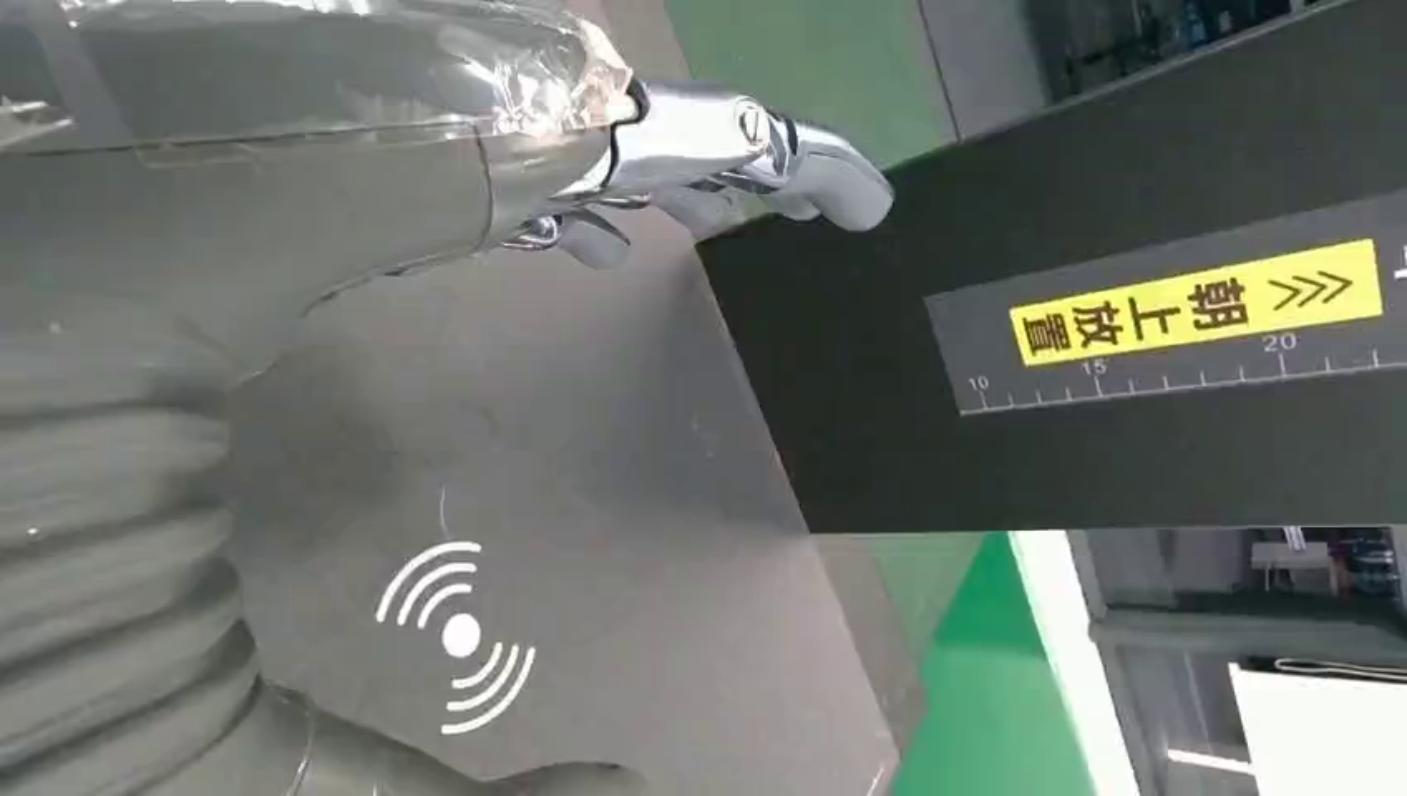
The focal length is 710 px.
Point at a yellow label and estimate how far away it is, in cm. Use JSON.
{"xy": [1306, 289], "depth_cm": 19.2}
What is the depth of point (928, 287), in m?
0.252
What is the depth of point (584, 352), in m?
0.251
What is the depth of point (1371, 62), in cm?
16.8
